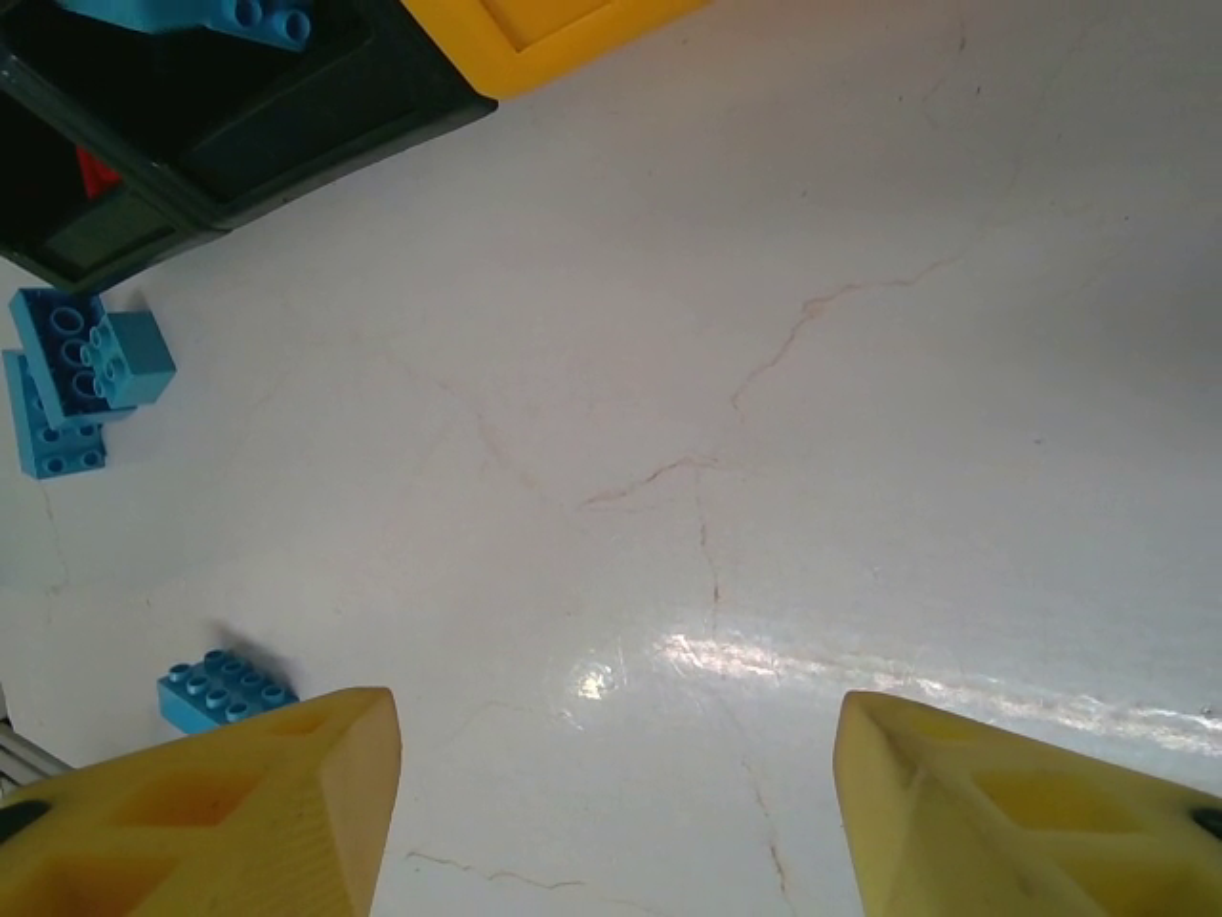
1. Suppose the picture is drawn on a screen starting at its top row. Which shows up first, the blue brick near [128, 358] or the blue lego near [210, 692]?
the blue brick
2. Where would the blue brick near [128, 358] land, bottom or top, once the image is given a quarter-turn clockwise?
top
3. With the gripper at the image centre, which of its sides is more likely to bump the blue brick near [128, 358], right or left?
left
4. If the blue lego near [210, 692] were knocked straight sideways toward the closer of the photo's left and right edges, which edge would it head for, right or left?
left
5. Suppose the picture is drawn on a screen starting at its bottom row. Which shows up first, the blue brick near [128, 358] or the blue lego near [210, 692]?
the blue lego
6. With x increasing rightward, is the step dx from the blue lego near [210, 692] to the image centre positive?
yes
